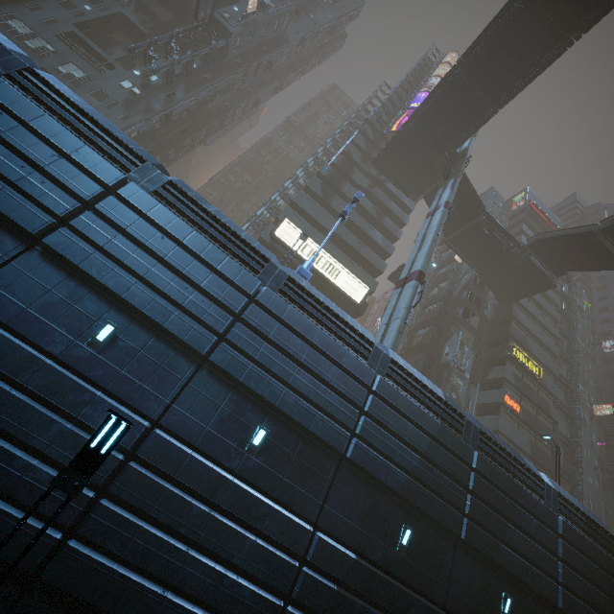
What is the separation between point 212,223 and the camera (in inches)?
484

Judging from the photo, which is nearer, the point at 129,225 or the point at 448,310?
the point at 129,225

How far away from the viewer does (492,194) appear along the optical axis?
49812mm

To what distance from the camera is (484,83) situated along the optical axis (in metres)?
27.1

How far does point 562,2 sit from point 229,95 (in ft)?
121

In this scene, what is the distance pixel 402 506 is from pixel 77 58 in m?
41.9

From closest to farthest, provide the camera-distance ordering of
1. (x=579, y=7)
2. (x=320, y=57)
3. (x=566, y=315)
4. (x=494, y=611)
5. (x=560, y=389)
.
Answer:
1. (x=494, y=611)
2. (x=579, y=7)
3. (x=560, y=389)
4. (x=566, y=315)
5. (x=320, y=57)

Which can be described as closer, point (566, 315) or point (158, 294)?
point (158, 294)

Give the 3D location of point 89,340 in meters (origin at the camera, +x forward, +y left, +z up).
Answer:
(8.87, 6.28, -0.96)

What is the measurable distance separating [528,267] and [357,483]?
34.2 meters

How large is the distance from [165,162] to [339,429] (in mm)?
38124

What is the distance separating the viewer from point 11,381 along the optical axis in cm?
771

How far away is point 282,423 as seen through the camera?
1056 cm

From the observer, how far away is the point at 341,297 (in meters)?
28.8

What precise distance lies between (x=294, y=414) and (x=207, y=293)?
5206 mm

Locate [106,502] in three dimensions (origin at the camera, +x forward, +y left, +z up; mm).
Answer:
(7723, 5032, -4911)

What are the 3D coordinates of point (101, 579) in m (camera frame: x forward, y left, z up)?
(7.18, 4.81, -6.38)

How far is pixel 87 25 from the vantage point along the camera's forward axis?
30.2 metres

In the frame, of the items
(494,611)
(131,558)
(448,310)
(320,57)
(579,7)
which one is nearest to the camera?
(131,558)

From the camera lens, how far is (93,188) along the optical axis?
1020 centimetres

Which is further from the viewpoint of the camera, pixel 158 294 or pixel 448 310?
pixel 448 310

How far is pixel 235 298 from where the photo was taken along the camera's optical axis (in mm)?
11133

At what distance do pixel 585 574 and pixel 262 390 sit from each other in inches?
703
